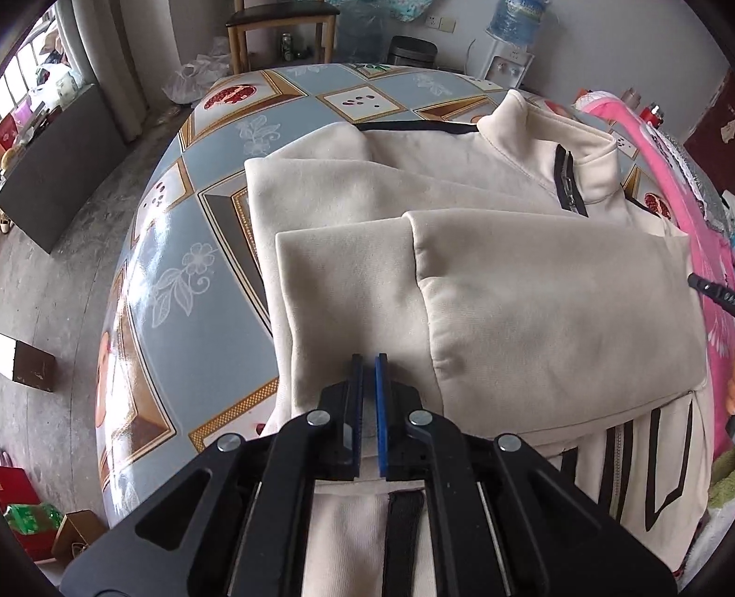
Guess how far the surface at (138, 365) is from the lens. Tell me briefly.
The depth is 4.9 in.
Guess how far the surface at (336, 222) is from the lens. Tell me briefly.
The depth is 6.1 in.
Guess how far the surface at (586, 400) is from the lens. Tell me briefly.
The depth is 5.0 in.
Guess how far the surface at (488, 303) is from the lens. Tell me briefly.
The depth is 5.2 in.
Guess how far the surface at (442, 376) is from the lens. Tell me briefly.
The depth is 4.8 in.
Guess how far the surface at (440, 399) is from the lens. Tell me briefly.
The depth is 4.7 in.
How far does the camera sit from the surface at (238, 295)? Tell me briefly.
Approximately 5.8 in.
